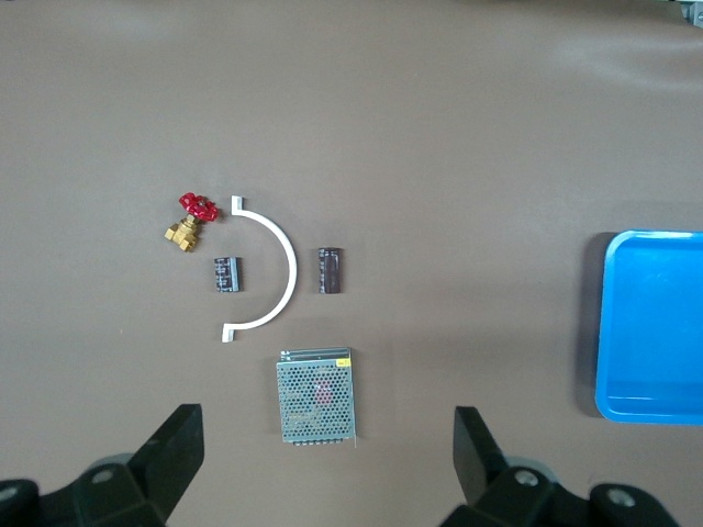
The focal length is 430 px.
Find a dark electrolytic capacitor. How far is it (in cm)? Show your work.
Pixel: (327, 255)
Edges: (329, 247), (329, 293)
Size in pixels = 293 − 247 = 46 px
Actual size ≈ 6.1 cm
Depth = focal length × actual size ÷ size in pixels = 430 × 6.1 ÷ 46 = 57.0 cm
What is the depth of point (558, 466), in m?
0.612
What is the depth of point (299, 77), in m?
0.579
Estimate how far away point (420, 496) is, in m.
0.613
